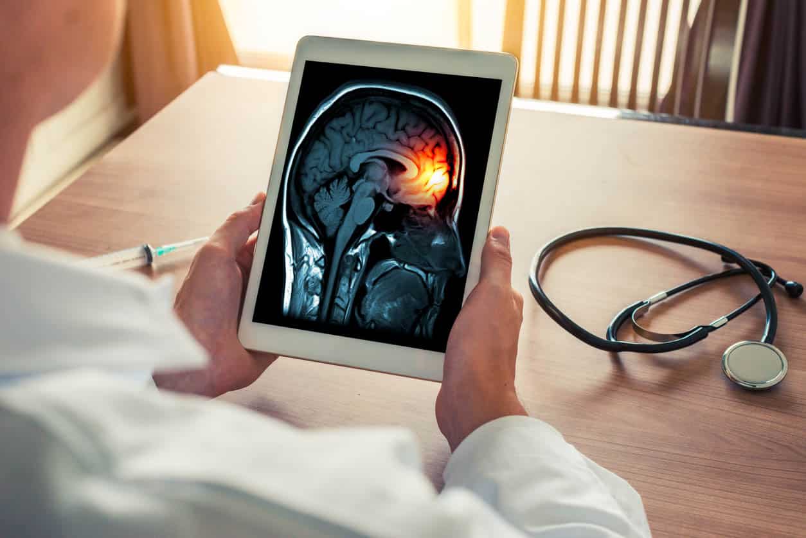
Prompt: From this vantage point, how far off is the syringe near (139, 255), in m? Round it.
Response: 0.99 meters

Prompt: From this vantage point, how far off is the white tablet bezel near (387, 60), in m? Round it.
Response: 0.92 meters

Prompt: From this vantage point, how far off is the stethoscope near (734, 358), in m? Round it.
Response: 0.89 meters

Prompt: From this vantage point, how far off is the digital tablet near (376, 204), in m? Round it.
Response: 0.90 meters

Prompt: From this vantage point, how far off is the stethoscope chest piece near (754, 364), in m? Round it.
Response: 0.88 meters

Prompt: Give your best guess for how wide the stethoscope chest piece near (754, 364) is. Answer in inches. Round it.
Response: 2 inches

